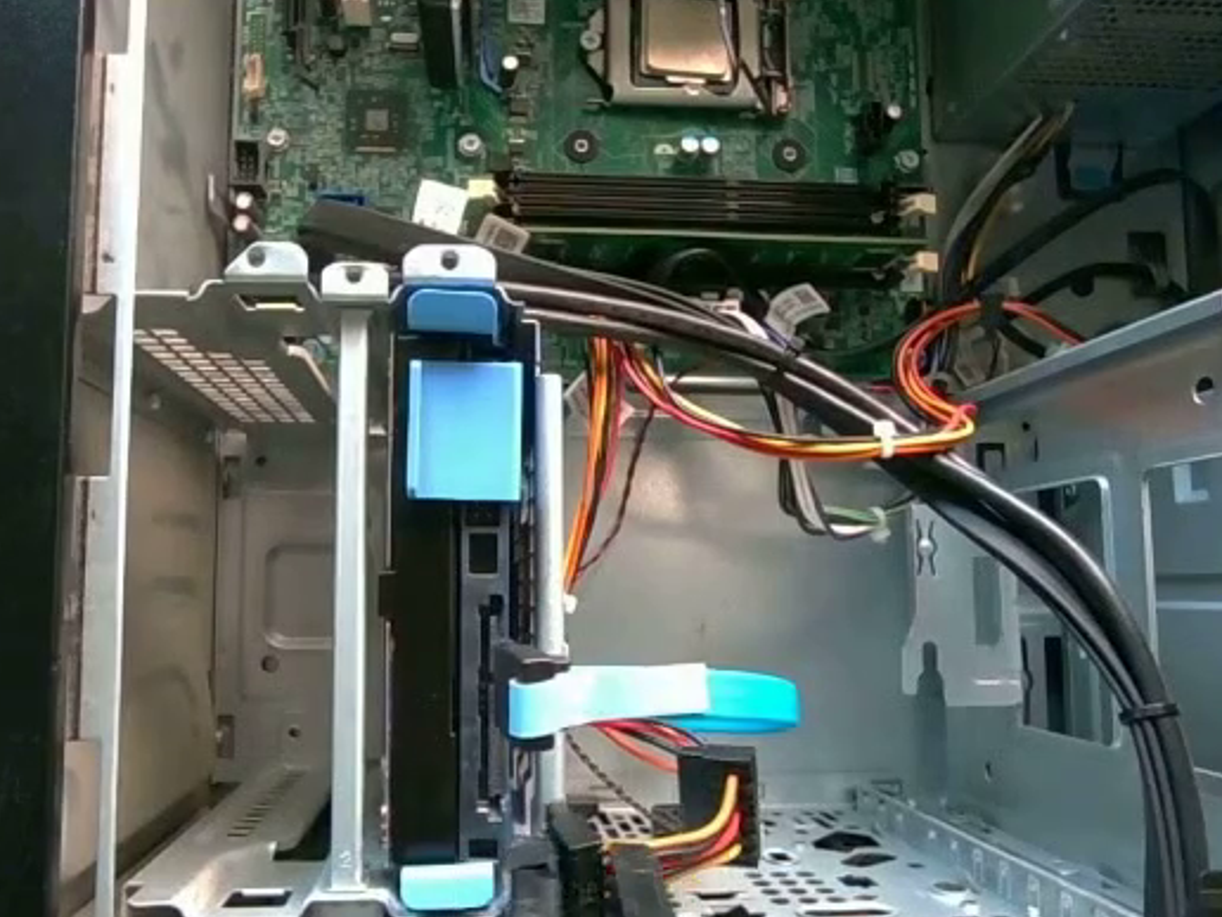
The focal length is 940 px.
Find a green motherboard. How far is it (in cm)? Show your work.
Location: (796, 24)
Edge pixels: (235, 142), (920, 142)
Apparent size = 920 − 235 = 685 px
Actual size ≈ 24.1 cm
Distance = focal length × actual size ÷ apparent size = 940 × 24.1 ÷ 685 = 33.1 cm
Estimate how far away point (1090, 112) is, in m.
0.327
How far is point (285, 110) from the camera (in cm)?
32.0
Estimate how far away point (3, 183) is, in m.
0.154
